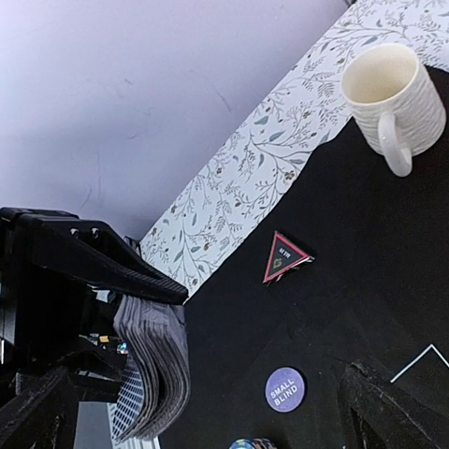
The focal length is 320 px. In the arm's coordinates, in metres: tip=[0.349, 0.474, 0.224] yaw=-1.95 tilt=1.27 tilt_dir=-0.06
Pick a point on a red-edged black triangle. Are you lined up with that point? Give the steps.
Red-edged black triangle: at (286, 256)
Going straight down, the gripper lands at: (388, 397)
Error right in the picture ≈ -0.070 m
Error up in the picture ≈ 0.176 m
Picture right, in the arm's axes = (cos(yaw), sin(yaw)) = (cos(-1.95), sin(-1.95)) = (-0.370, -0.929)
Picture up, in the arm's axes = (-sin(yaw), cos(yaw)) = (0.929, -0.370)
Move = error right × picture right + error up × picture up = -0.070 × (-0.370, -0.929) + 0.176 × (0.929, -0.370) = (0.189, 0.000) m
New position = tip + move = (0.349, 0.474) + (0.189, 0.000) = (0.538, 0.474) m
Length of the move = √(0.189² + 0.000²) = 0.189 m
Lined up (within 0.02 m)? 0.189 ≥ 0.02, so no
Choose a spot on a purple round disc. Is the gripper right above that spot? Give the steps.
Purple round disc: at (286, 387)
Going straight down, the gripper lands at: (388, 397)
Error right in the picture ≈ -0.100 m
Error up in the picture ≈ 0.035 m
Picture right, in the arm's axes = (cos(yaw), sin(yaw)) = (cos(-1.95), sin(-1.95)) = (-0.370, -0.929)
Picture up, in the arm's axes = (-sin(yaw), cos(yaw)) = (0.929, -0.370)
Move = error right × picture right + error up × picture up = -0.100 × (-0.370, -0.929) + 0.035 × (0.929, -0.370) = (0.070, 0.080) m
New position = tip + move = (0.349, 0.474) + (0.070, 0.080) = (0.419, 0.554) m
Length of the move = √(0.070² + 0.080²) = 0.106 m
Lined up (within 0.02 m)? 0.106 ≥ 0.02, so no
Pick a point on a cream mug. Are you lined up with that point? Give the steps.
Cream mug: at (392, 100)
Going straight down, the gripper lands at: (388, 397)
Error right in the picture ≈ 0.114 m
Error up in the picture ≈ 0.211 m
Picture right, in the arm's axes = (cos(yaw), sin(yaw)) = (cos(-1.95), sin(-1.95)) = (-0.370, -0.929)
Picture up, in the arm's axes = (-sin(yaw), cos(yaw)) = (0.929, -0.370)
Move = error right × picture right + error up × picture up = 0.114 × (-0.370, -0.929) + 0.211 × (0.929, -0.370) = (0.154, -0.184) m
New position = tip + move = (0.349, 0.474) + (0.154, -0.184) = (0.503, 0.290) m
Length of the move = √(0.154² + (-0.184)²) = 0.240 m
Lined up (within 0.02 m)? 0.240 ≥ 0.02, so no
